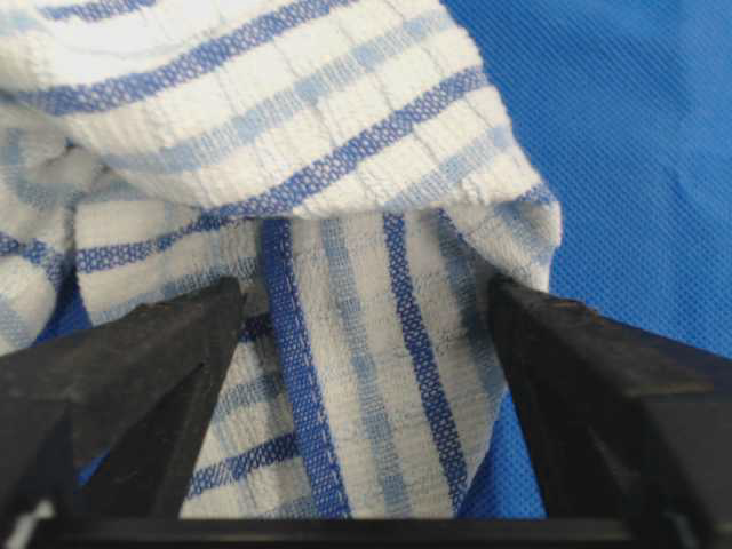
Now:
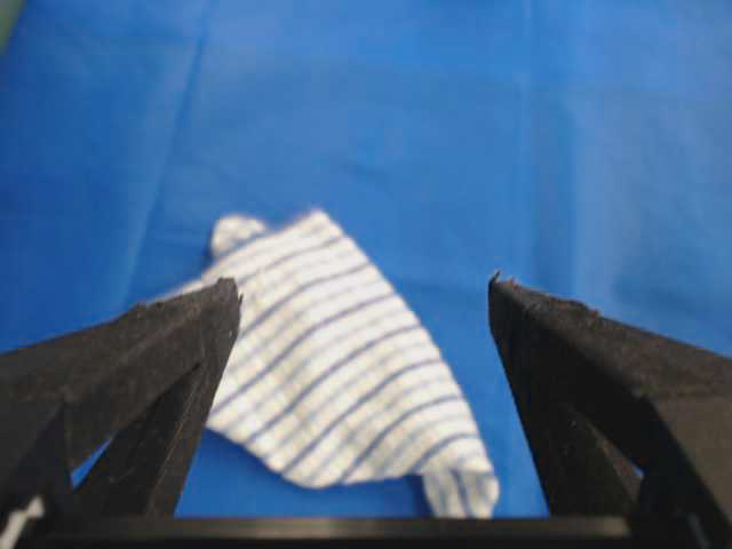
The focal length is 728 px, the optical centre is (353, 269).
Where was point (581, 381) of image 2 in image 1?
on the gripper
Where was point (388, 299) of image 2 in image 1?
out of view
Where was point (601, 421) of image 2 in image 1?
on the gripper
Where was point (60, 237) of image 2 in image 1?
out of view
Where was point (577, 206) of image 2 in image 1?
out of view
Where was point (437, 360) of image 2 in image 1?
out of view
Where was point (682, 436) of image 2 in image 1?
on the gripper
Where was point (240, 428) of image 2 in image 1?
out of view
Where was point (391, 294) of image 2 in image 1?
out of view
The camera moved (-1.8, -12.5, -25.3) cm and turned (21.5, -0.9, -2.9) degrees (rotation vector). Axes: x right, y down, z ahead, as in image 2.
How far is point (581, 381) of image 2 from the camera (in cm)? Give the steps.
Same point in image 1: it moves with the camera, so can't triangulate
Estimated depth ~ 11.0 cm
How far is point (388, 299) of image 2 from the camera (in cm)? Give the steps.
Same point in image 1: out of view, so can't triangulate
Estimated depth ~ 48.7 cm
